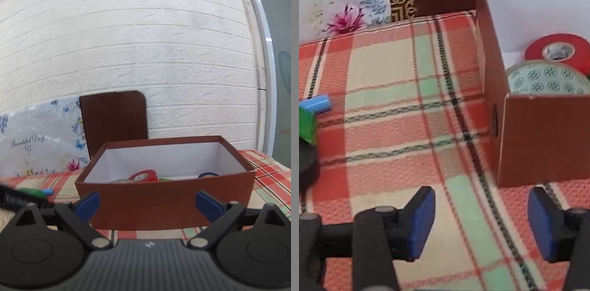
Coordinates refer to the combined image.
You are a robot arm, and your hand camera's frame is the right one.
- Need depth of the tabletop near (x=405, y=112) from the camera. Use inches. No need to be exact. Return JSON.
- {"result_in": 13}
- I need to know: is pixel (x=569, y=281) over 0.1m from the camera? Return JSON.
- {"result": false}
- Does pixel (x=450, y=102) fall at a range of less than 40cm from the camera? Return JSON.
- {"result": true}
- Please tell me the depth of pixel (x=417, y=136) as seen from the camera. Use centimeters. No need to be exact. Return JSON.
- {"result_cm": 31}
